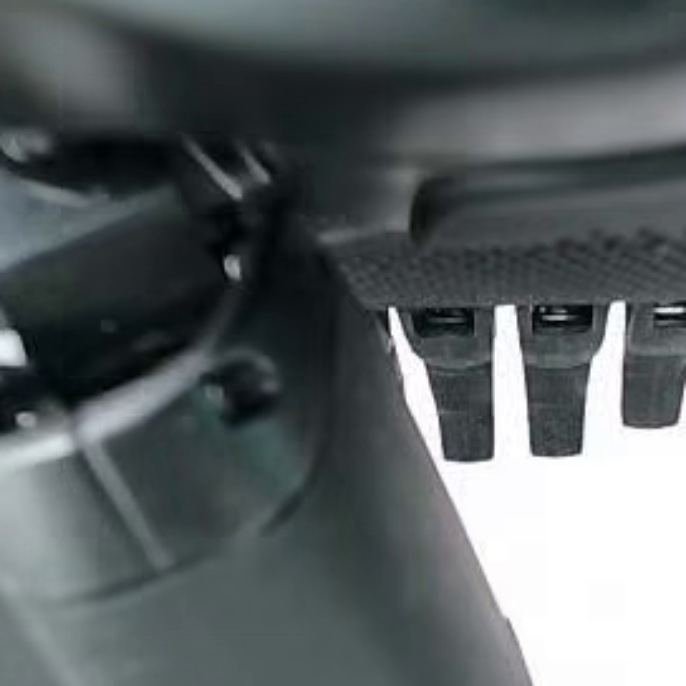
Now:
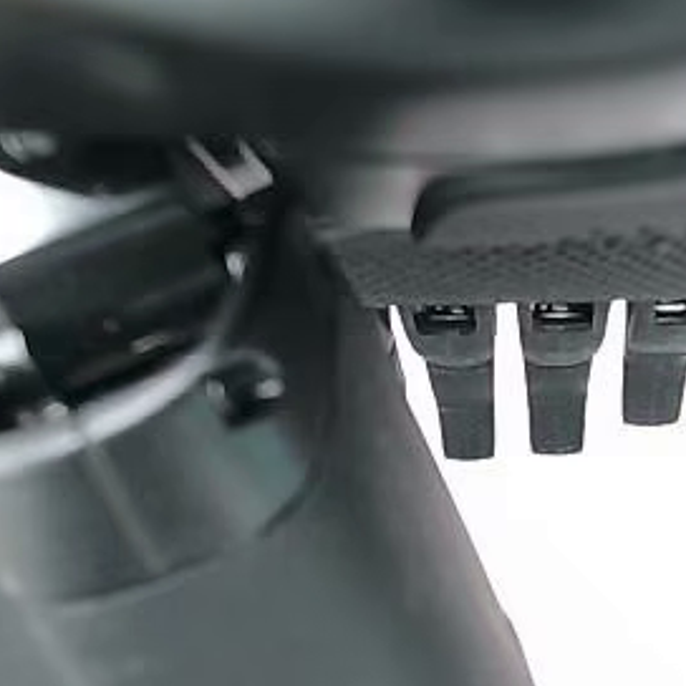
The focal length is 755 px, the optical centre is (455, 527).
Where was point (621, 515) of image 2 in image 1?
[651, 518]
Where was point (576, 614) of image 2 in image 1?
[631, 621]
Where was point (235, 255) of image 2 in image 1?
on the gripper
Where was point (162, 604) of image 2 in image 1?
on the gripper
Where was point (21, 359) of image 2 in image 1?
on the gripper
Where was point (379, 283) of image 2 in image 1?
on the gripper
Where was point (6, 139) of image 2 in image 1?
on the gripper
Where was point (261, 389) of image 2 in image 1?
on the gripper
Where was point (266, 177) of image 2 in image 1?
on the gripper
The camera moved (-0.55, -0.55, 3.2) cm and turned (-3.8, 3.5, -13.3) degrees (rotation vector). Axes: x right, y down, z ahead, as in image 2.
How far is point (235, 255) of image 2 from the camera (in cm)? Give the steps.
Match in image 1: it moves with the camera, so can't triangulate
Depth by eye ≈ 5.6 cm
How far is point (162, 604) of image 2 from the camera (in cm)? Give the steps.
Match in image 1: it moves with the camera, so can't triangulate
Depth by eye ≈ 5.8 cm
